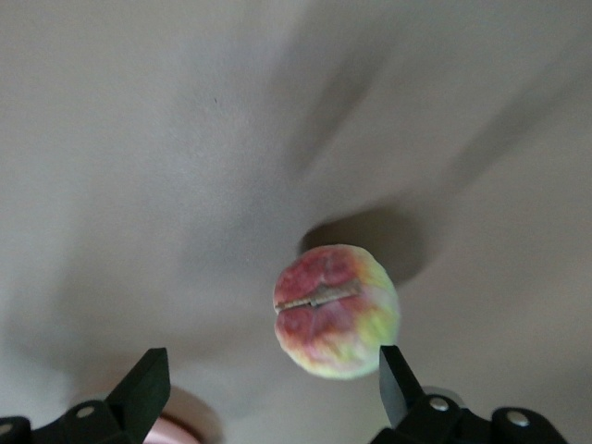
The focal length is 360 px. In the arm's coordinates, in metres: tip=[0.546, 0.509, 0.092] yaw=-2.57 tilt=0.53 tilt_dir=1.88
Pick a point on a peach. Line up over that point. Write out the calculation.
Peach: pixel (336, 302)
Going straight down, the gripper lands at: (289, 286)
Offset right in the image ≈ 0.026 m
Offset up in the image ≈ 0.003 m
Image right, in the arm's axes = (cos(yaw), sin(yaw)) = (cos(-2.57), sin(-2.57)) = (-0.841, -0.541)
Image up, in the arm's axes = (-sin(yaw), cos(yaw)) = (0.541, -0.841)
Move = offset right × image right + offset up × image up = 0.026 × (-0.841, -0.541) + 0.003 × (0.541, -0.841) = (-0.020, -0.017) m
Target = tip + move = (0.546, 0.509) + (-0.020, -0.017) = (0.526, 0.492) m
Length of the move = √((-0.020)² + (-0.017)²) = 0.026 m
Already lined up (within 0.02 m)? 0.026 ≥ 0.02, so no
